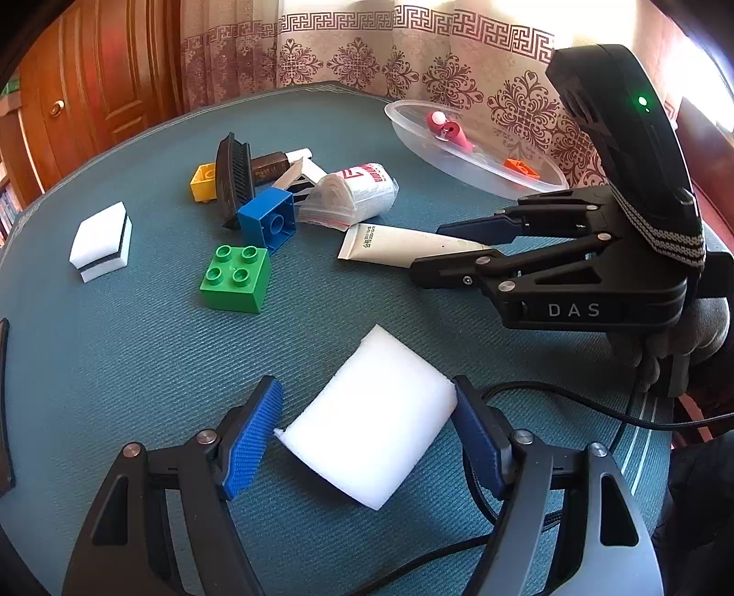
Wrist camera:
**Question:** At what distance from the camera does the spot at pixel (389, 453) appear? Give it in mm.
**Answer:** It's roughly 89mm from the lens.

**Question:** The spot at pixel (371, 341) — depth? Give it in mm.
**Answer:** 112mm, roughly.

**Question:** Which one is less deep in the scene, the spot at pixel (425, 474) or the spot at pixel (306, 298)?
**Answer:** The spot at pixel (425, 474) sits closer.

**Question:** Given the spot at pixel (508, 234) and the spot at pixel (363, 524), return the one farther from the camera.
**Answer:** I'd go with the spot at pixel (508, 234).

**Question:** Estimate, in the real 3D scene, the distance from the spot at pixel (371, 341) to the spot at pixel (306, 298). Give it in mm.
**Answer:** 59mm

**Question:** For this image, determine the depth of the spot at pixel (170, 361). Give it in mm.
**Answer:** Its depth is about 123mm.

